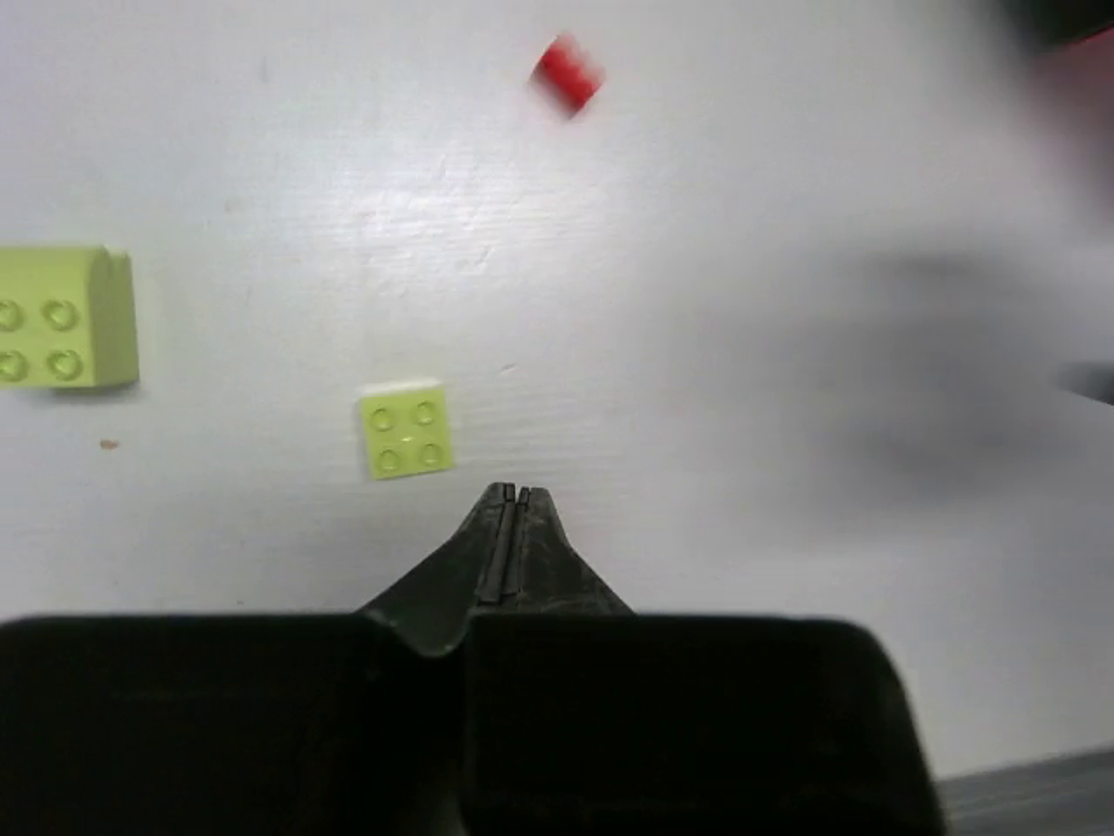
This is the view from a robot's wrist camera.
estimated width of the yellow-green lego at column 408, row 436:
0.031 meters
line length the small red lego at column 563, row 65 to the yellow-green lego at column 408, row 436:
0.154 meters
distance from camera to the small red lego at column 563, row 65:
0.260 meters
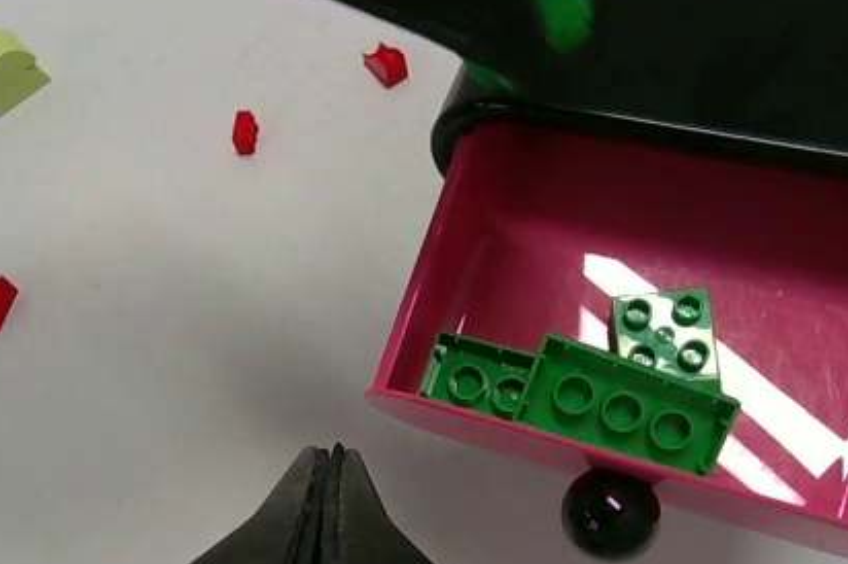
estimated width of the green brick at column 591, row 396:
0.028 meters
line length the tiny red brick at column 248, row 128 to the green brick at column 591, row 396:
0.341 meters
distance from camera to the yellow-green lego at column 5, row 73:
0.568 meters
